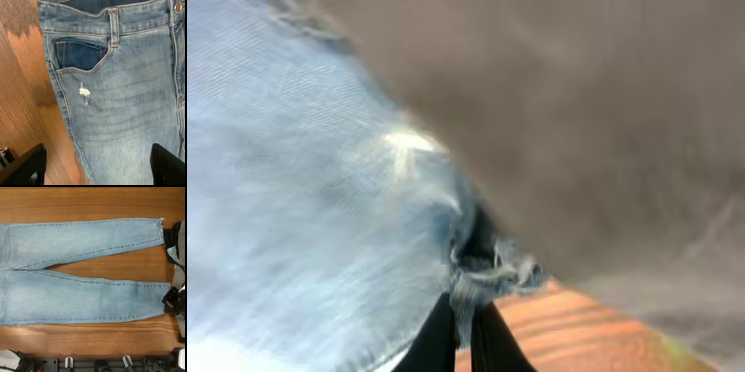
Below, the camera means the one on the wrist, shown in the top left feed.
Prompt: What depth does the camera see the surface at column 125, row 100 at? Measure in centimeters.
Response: About 30.3 centimeters.

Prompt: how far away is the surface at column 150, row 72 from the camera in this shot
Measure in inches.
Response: That's 11.3 inches.

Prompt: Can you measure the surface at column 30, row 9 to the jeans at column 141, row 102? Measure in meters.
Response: ~0.235 meters

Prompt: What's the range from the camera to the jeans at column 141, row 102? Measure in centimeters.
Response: About 30.9 centimeters from the camera.

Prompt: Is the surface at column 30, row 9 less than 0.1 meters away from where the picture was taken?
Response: No.

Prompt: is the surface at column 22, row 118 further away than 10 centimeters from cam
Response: Yes.

